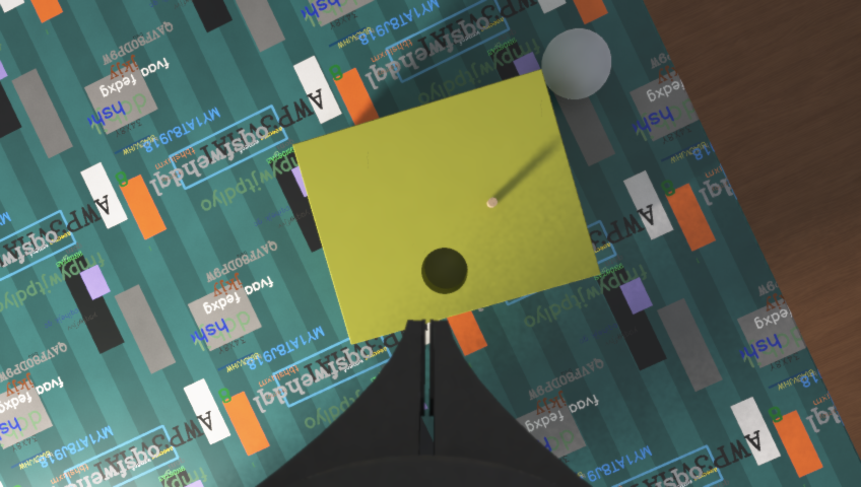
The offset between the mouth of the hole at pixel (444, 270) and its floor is 3 cm.
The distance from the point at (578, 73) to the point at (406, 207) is 13 cm.
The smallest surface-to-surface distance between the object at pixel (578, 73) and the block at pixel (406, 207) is 1 cm.
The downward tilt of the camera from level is 87 deg.
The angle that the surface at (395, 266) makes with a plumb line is 90 deg.
